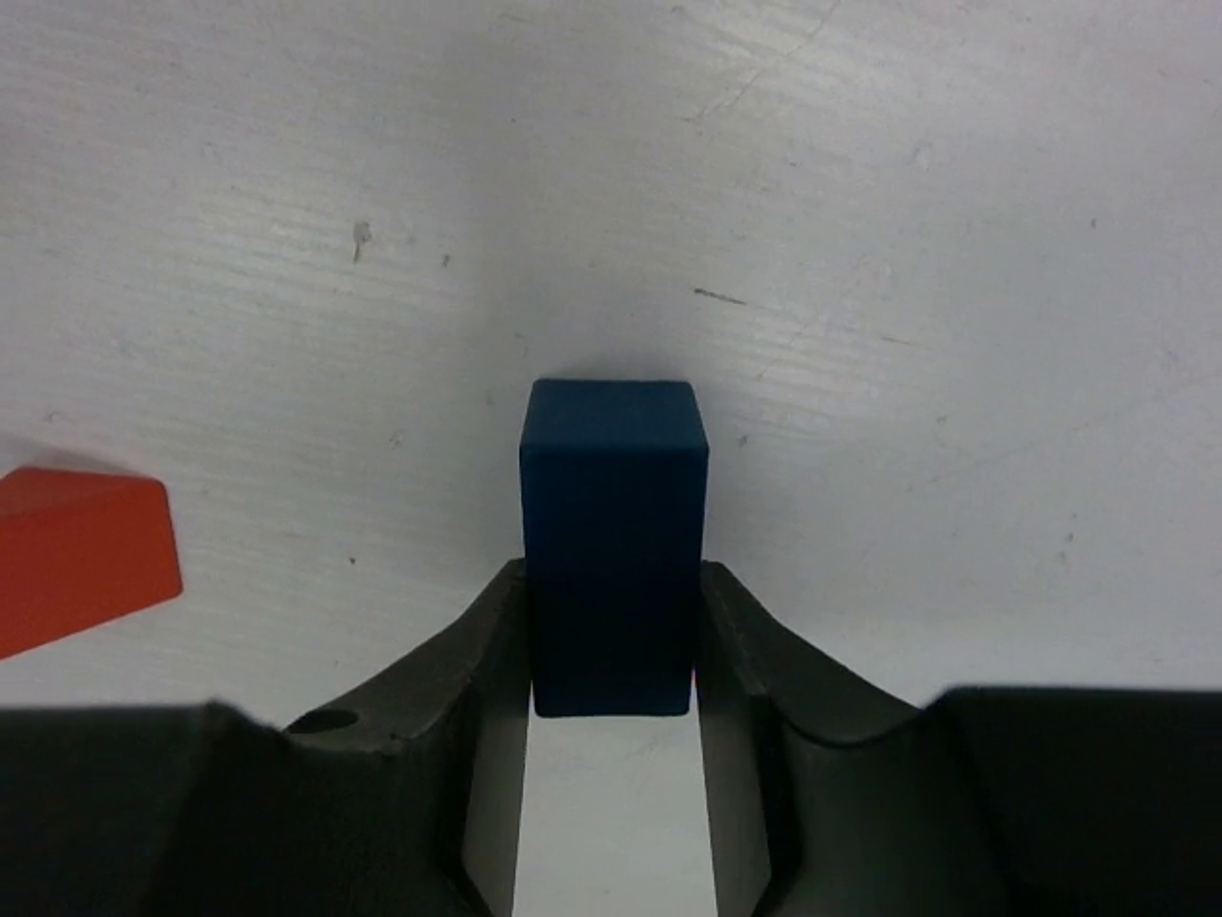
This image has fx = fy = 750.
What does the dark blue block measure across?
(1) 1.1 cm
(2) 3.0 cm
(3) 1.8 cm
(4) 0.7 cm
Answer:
2
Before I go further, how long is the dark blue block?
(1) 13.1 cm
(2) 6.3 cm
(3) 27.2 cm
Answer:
2
